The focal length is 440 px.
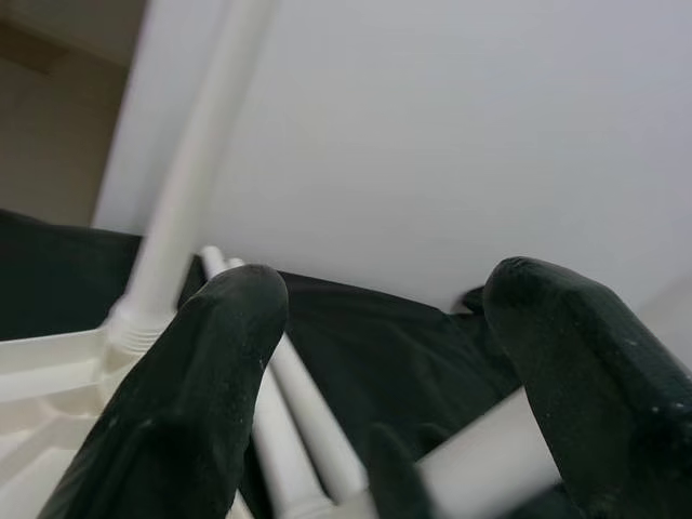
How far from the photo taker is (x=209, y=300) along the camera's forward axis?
0.074 m

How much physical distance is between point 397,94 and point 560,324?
481mm

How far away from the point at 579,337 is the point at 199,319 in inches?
2.31

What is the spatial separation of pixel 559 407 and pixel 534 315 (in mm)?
17

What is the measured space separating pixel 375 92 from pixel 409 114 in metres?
0.050

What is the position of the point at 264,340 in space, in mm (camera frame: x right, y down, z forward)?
(-16, 15, 81)

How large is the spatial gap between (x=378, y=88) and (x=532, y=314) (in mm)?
466

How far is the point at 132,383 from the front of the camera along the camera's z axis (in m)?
0.060

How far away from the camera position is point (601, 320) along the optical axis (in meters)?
0.068

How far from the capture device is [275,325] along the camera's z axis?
0.088m

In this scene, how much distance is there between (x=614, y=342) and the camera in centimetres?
6.4

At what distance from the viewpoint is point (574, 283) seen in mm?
77

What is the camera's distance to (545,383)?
0.076m

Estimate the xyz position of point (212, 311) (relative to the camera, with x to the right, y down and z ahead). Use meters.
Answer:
(-0.022, 0.009, 0.070)

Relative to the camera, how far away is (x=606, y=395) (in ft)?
0.203

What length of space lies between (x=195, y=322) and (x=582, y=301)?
62 mm

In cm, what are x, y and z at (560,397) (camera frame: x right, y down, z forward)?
(3.4, 2.3, 7.2)

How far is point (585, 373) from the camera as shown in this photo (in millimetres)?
66
